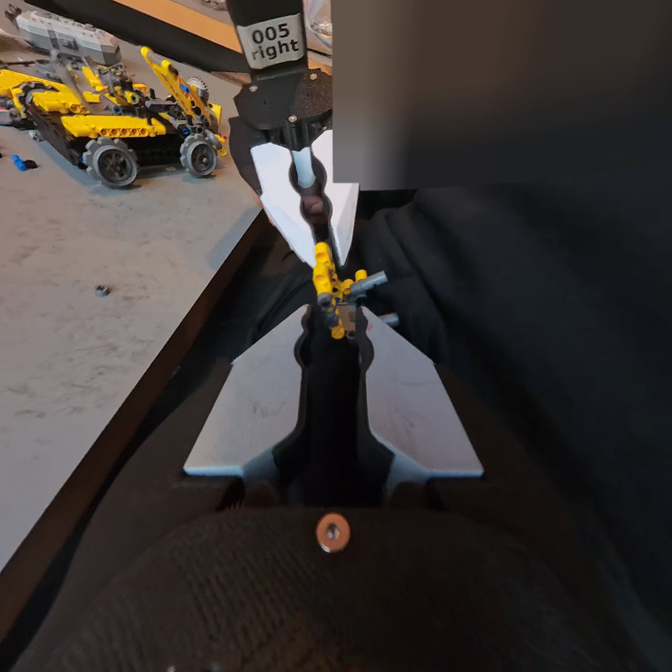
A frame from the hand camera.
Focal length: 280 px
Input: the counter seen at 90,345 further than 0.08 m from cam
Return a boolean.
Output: True
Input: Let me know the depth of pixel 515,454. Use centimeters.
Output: 6.7 cm.
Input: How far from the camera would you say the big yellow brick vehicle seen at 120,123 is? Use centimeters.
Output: 24.8 cm.
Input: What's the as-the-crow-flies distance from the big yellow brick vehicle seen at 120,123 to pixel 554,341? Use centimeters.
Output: 36.0 cm.
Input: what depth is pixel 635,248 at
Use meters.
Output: 0.096 m.
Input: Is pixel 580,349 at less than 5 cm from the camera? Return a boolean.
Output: False
